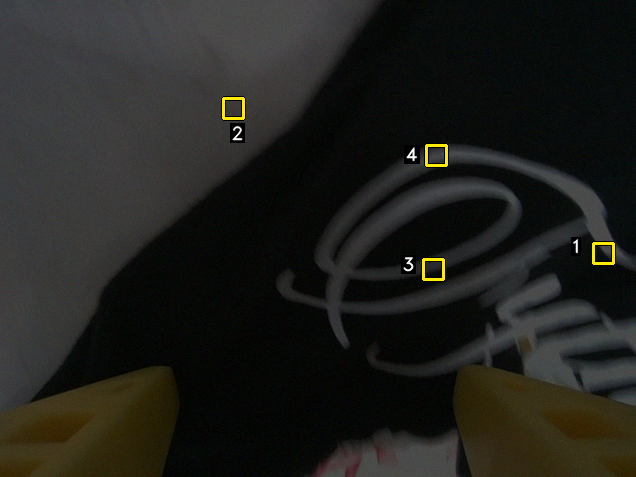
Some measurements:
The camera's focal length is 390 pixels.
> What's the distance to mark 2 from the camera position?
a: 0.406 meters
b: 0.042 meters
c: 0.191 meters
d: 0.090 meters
d
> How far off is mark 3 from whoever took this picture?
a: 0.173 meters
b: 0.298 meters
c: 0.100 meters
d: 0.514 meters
c
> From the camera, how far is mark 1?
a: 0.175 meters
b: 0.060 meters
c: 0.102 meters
c
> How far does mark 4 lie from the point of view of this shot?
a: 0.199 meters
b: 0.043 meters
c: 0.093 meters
c
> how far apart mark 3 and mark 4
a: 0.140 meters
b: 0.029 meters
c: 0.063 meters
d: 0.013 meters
b
